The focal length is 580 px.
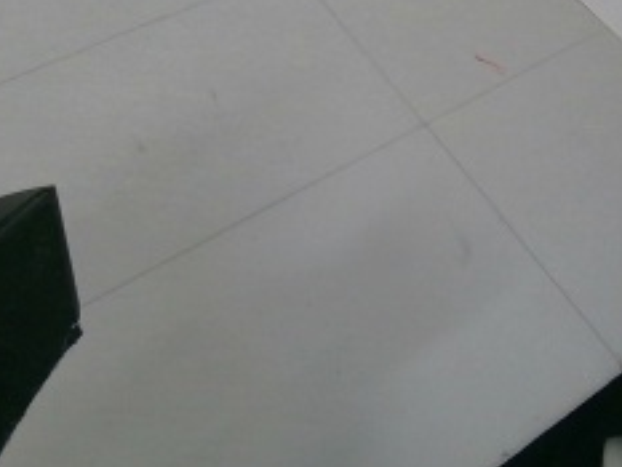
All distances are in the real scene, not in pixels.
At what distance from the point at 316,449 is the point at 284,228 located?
0.234ft

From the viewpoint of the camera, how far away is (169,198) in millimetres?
195

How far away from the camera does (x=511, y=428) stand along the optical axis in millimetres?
170

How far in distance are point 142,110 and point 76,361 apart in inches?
3.60

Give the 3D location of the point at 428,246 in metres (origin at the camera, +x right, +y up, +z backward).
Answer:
(0.039, -0.005, -0.194)

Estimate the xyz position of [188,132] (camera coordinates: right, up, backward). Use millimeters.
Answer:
(-43, 36, -208)

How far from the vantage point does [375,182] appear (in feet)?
0.669

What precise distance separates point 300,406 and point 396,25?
15.6cm

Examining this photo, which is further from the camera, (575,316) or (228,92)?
(228,92)

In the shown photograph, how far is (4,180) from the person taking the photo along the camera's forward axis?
0.636ft

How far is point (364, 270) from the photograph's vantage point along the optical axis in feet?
0.619

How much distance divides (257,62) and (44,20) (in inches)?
3.27

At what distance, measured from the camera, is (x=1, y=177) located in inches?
7.65

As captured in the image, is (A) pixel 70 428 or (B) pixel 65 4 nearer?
(A) pixel 70 428

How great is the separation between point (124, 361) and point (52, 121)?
0.301ft

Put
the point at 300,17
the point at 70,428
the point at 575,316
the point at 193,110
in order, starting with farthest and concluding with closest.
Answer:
the point at 300,17 → the point at 193,110 → the point at 575,316 → the point at 70,428

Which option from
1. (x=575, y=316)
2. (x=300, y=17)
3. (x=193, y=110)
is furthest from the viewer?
(x=300, y=17)

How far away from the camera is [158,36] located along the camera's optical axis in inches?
8.89

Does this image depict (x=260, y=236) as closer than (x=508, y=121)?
Yes

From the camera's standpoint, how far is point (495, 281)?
0.191 metres

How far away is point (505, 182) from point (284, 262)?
8.5 cm

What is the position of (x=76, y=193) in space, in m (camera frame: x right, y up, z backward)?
(-0.078, 0.013, -0.194)

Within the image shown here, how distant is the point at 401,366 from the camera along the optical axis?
0.176 metres
